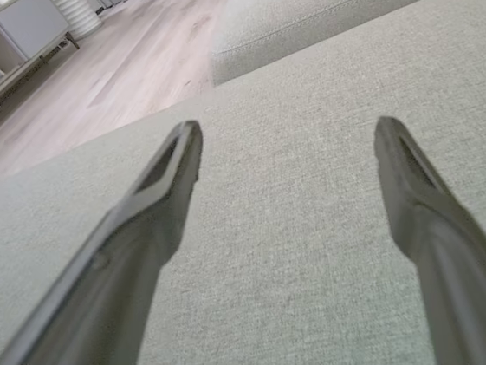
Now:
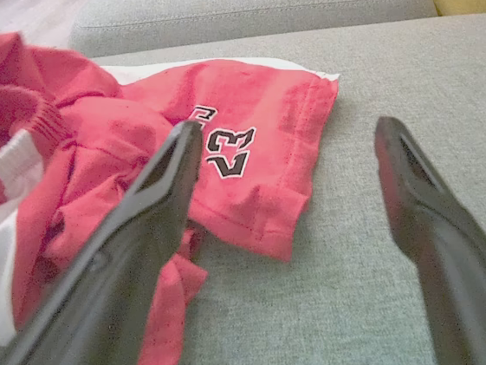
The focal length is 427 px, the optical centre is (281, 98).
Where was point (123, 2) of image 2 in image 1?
[246, 21]
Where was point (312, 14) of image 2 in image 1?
out of view
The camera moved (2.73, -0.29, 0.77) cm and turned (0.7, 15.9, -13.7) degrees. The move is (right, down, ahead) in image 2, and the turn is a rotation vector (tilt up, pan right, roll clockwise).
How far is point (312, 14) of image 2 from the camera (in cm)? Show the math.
Same point in image 1: out of view, so can't triangulate
Depth by eye ≈ 59.8 cm
